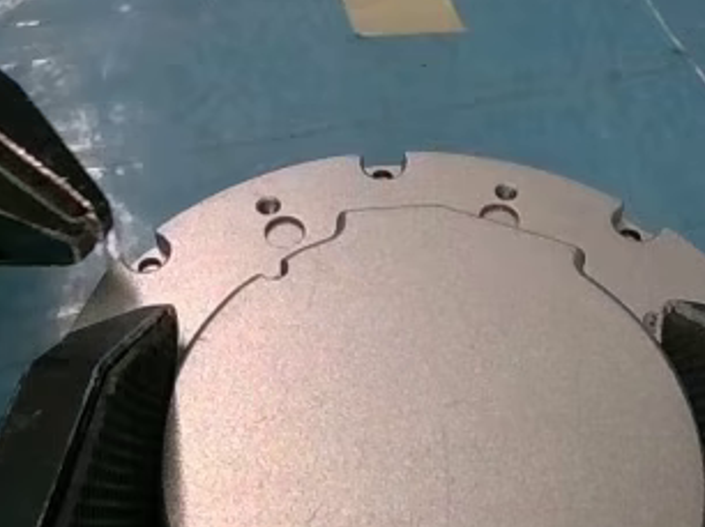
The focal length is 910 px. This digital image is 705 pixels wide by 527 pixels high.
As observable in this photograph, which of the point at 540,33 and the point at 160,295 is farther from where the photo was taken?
the point at 540,33

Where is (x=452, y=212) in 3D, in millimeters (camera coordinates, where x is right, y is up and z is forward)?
(12, 6, 110)

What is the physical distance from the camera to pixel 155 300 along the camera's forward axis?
0.108m

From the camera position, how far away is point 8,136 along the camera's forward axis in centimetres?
10.2

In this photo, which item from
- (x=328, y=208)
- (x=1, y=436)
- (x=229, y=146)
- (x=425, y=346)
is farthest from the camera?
(x=229, y=146)

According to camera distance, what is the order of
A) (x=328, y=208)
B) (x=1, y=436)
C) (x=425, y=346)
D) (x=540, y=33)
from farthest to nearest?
(x=540, y=33) > (x=328, y=208) > (x=425, y=346) > (x=1, y=436)

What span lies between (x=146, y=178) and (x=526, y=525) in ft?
0.373

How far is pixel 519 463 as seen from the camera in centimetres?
8.8

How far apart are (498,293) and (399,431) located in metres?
0.021

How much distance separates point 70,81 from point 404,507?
136 mm

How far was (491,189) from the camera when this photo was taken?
12.1 centimetres

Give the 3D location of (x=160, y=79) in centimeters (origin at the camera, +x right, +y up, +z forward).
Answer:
(-4.0, 3.9, 19.0)

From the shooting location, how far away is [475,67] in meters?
0.198

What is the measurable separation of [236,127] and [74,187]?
0.270 ft

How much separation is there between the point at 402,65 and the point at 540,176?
3.21 inches

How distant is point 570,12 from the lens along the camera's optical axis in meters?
0.210

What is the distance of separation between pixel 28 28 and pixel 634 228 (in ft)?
0.460

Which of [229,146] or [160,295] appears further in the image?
[229,146]

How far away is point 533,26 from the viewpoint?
0.679ft

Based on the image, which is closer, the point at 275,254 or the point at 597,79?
the point at 275,254

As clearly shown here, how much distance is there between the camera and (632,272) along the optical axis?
0.367 feet

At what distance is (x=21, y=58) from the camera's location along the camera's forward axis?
7.50 inches

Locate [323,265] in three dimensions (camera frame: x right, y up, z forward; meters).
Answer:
(-0.003, 0.000, 0.104)
